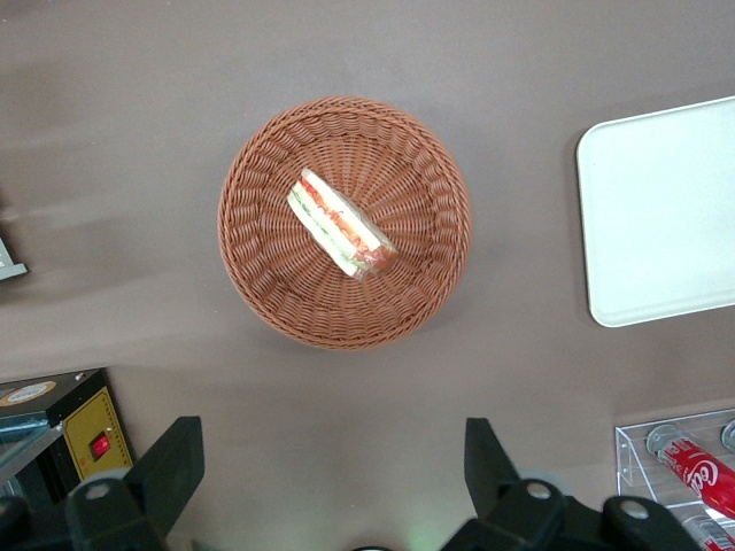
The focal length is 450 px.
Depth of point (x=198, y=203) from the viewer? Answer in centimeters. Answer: Estimated at 56.1 cm.
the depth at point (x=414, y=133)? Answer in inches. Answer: Point (x=414, y=133) sits about 19.1 in away.
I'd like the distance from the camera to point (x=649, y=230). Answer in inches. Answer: 22.5 in from the camera.
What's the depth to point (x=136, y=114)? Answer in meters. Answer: Depth: 0.535 m.
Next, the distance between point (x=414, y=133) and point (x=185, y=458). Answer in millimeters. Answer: Around 424 mm.
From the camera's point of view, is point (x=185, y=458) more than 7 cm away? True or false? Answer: True.
